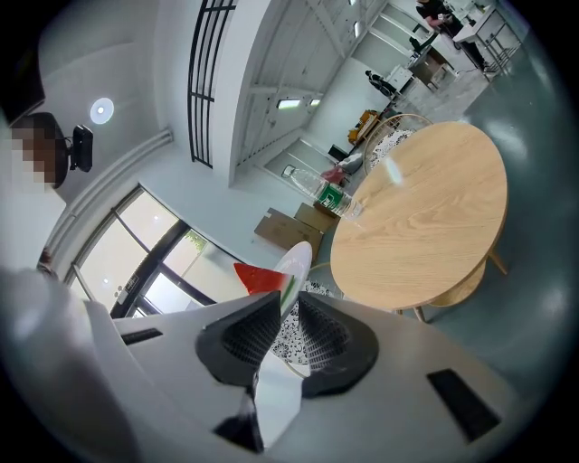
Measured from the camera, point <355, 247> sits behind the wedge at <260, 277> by 0.24 metres.
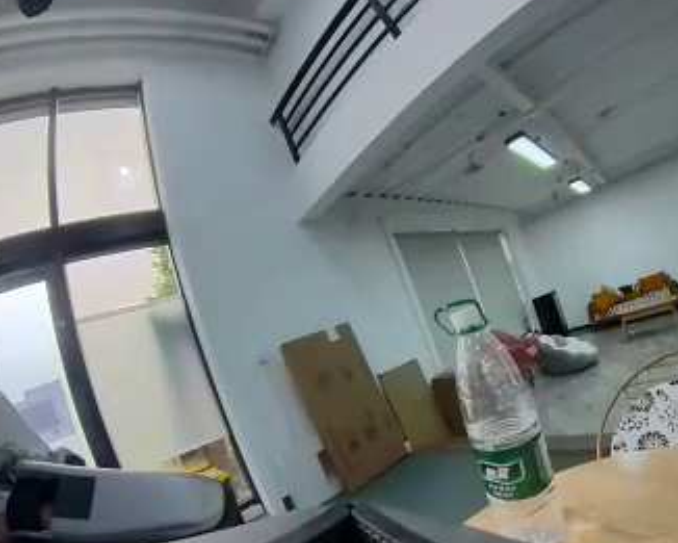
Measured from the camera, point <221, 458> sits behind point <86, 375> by 0.29 metres.
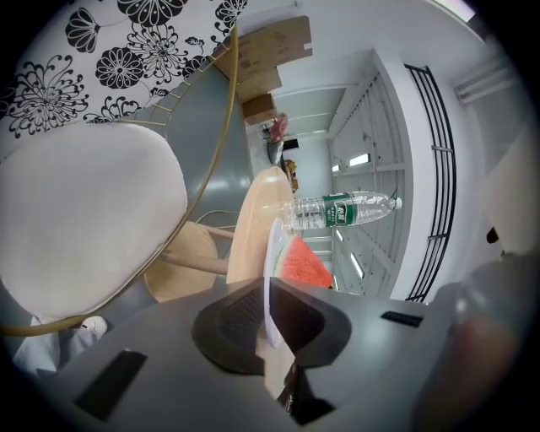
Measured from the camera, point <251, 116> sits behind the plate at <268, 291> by 2.17 metres.
